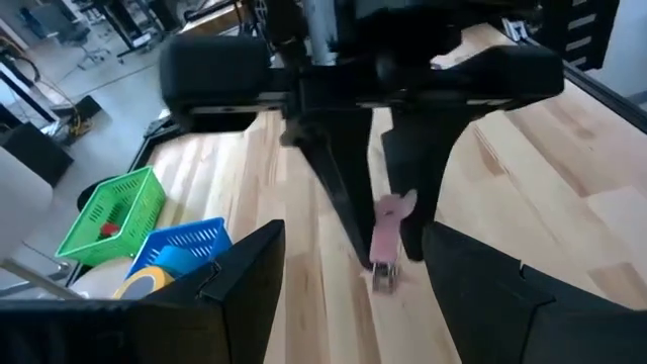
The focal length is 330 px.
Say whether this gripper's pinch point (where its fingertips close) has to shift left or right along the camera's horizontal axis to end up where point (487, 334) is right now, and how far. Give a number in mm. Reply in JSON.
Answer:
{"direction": "right", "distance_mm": 25}

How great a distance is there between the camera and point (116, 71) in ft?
12.941

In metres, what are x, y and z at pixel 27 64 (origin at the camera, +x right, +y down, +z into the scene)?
(-3.291, -1.355, 3.585)

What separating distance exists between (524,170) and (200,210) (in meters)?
0.459

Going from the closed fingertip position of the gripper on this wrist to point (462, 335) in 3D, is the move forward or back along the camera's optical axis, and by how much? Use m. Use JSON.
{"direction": "back", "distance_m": 0.028}

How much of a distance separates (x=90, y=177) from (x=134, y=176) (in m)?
2.554

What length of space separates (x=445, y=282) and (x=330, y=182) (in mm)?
84

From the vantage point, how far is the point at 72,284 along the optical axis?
0.466m

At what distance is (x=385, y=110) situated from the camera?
1.782 ft

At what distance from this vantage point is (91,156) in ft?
9.521

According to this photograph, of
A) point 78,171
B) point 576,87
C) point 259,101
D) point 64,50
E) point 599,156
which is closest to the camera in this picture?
point 259,101

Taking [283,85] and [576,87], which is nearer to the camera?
[283,85]

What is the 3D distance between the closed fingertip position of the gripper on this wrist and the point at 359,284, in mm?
246

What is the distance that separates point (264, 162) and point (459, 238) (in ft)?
1.626

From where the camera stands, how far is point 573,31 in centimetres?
55.3

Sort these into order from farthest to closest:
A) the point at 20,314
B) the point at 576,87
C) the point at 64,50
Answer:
the point at 64,50, the point at 576,87, the point at 20,314

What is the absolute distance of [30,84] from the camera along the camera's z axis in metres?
3.481

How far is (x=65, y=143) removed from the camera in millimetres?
3354

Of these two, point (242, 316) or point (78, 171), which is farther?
point (78, 171)

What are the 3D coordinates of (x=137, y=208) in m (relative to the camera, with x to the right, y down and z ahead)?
(-0.288, 0.034, 0.499)

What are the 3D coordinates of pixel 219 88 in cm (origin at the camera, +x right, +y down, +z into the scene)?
(-4.0, -3.7, 12.3)

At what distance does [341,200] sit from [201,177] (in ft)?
1.635

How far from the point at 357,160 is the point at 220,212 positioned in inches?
15.64

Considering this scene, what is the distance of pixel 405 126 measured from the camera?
0.587ft

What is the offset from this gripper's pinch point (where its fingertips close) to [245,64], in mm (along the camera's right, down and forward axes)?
(-42, -67, 18)

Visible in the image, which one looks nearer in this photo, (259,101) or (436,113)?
(259,101)

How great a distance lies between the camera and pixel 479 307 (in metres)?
0.074
